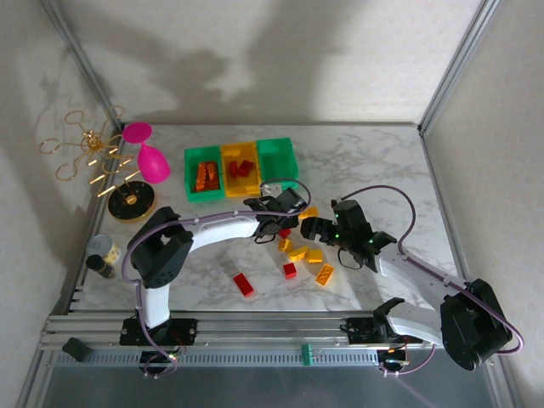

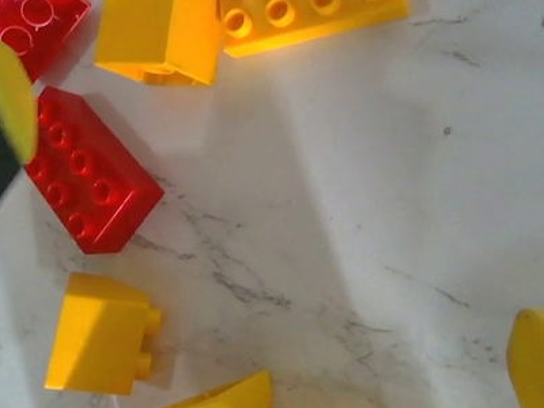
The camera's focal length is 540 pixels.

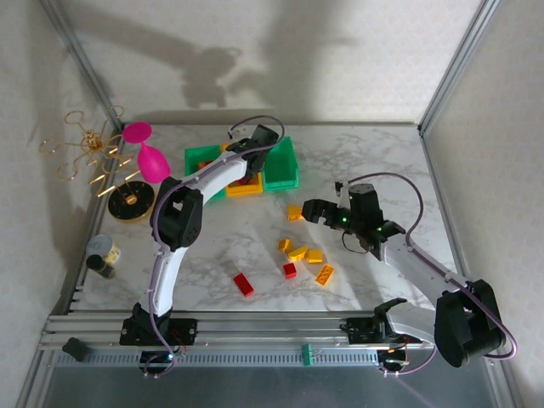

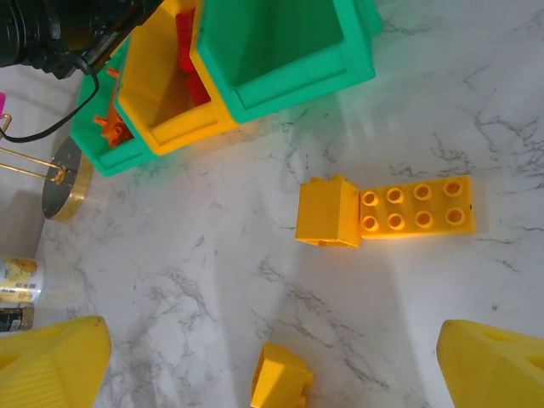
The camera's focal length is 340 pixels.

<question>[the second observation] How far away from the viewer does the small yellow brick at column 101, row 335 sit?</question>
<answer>Close to 0.179 meters.</answer>
